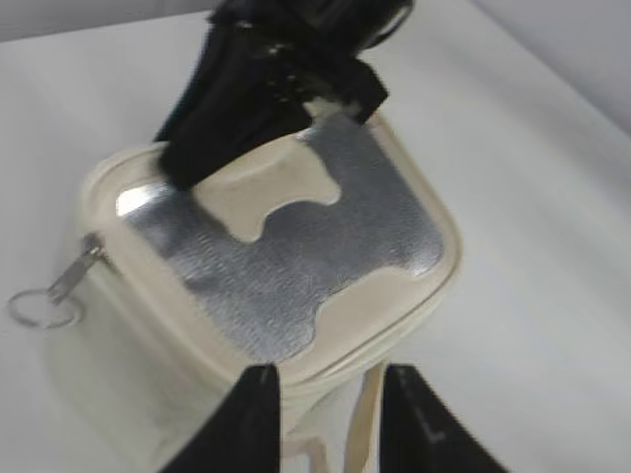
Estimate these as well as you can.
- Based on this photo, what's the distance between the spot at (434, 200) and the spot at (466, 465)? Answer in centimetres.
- It's about 28.7 cm.
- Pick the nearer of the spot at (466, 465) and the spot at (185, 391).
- The spot at (466, 465), I think.
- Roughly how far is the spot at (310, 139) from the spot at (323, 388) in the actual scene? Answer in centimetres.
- About 14.8 cm, straight-line.
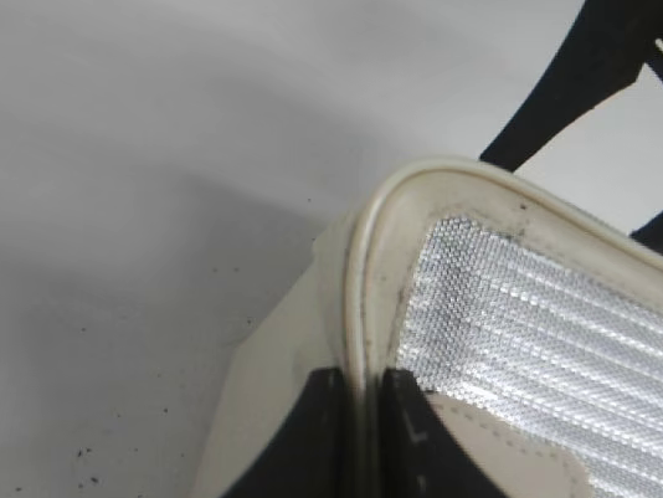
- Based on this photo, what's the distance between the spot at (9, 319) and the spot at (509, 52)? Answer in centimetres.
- It's about 29.8 cm.
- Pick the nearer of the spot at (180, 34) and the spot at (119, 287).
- The spot at (119, 287), I think.
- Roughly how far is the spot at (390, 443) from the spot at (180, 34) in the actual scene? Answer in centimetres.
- About 26.0 cm, straight-line.
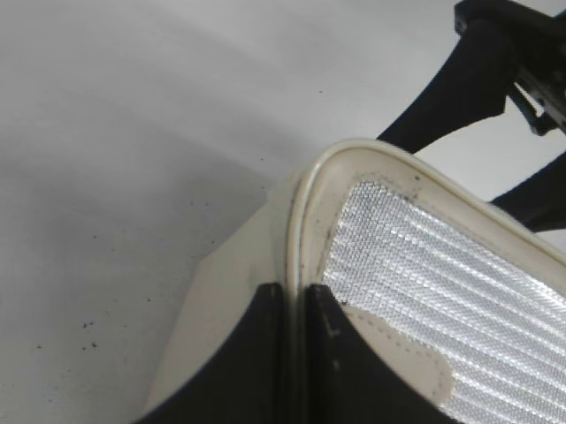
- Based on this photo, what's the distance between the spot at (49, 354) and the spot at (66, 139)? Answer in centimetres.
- It's about 11.4 cm.
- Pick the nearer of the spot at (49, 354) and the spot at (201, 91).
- The spot at (49, 354), I think.
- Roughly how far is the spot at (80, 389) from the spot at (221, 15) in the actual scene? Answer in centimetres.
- About 25.2 cm, straight-line.
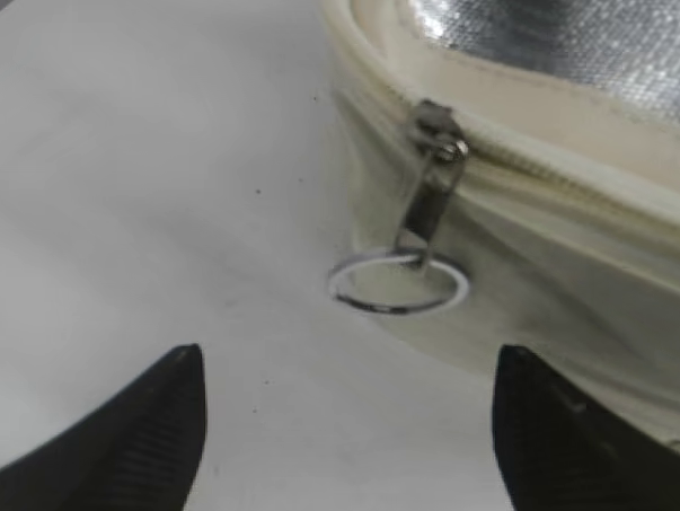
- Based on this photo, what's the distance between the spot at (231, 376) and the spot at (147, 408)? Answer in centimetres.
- It's about 11.2 cm.
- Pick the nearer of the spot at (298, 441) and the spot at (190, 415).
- The spot at (190, 415), I think.
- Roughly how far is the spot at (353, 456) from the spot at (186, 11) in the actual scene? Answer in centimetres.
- About 24.5 cm, straight-line.
